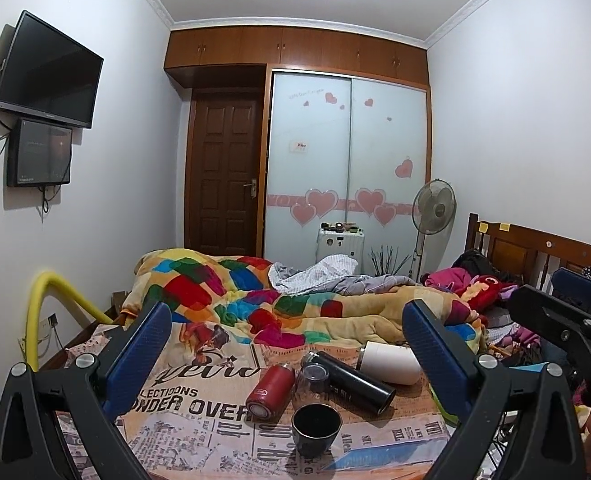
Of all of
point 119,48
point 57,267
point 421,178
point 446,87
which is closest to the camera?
point 57,267

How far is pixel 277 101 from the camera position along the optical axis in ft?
7.26

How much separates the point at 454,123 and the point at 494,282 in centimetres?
145.8

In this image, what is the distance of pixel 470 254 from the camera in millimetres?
1472

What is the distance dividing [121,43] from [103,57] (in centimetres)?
25.6

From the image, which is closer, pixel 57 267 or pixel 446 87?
pixel 57 267

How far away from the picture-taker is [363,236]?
6.881 feet

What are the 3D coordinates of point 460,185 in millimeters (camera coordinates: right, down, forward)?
(1303, -411, 1885)

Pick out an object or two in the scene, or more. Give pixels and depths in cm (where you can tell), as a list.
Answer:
- white flask [390, 362]: 50.8 cm
- black flask [352, 381]: 47.2 cm
- red flask [269, 391]: 43.9 cm
- clear cup [314, 377]
- newspaper-print cloth [196, 402]: 45.5 cm
- dark cup [316, 423]: 37.0 cm

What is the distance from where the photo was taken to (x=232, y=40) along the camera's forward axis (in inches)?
79.96

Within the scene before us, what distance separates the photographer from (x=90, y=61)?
95.9cm

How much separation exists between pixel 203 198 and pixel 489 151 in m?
2.78

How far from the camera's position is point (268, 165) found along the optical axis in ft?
7.62

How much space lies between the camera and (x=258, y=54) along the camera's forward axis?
207.6 cm

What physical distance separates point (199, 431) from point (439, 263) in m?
2.31

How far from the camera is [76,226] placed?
4.034 ft

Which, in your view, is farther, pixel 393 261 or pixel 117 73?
pixel 393 261

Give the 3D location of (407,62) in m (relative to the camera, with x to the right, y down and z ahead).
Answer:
(1.115, -1.702, 2.139)
